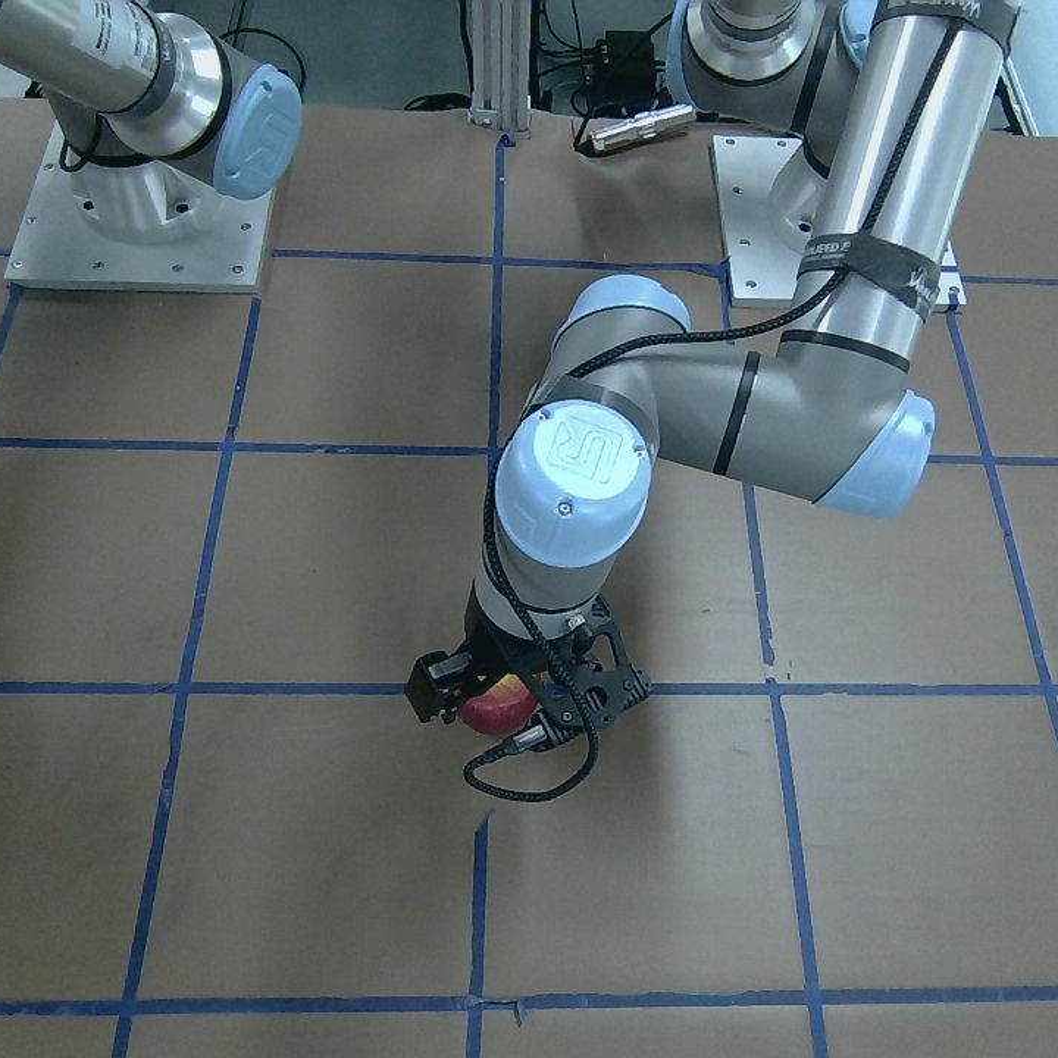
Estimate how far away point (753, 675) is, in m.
0.87
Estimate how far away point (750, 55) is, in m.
0.91
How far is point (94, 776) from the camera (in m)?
0.80
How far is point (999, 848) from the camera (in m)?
0.81
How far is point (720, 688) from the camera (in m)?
0.87
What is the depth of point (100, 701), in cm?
83.3
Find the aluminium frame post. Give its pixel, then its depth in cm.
(500, 33), 109.2 cm
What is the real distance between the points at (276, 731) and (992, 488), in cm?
69.0
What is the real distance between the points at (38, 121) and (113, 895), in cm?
87.7
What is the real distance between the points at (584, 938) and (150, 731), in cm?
38.1
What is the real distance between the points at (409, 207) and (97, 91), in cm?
40.6
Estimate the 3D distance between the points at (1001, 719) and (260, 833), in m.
0.61
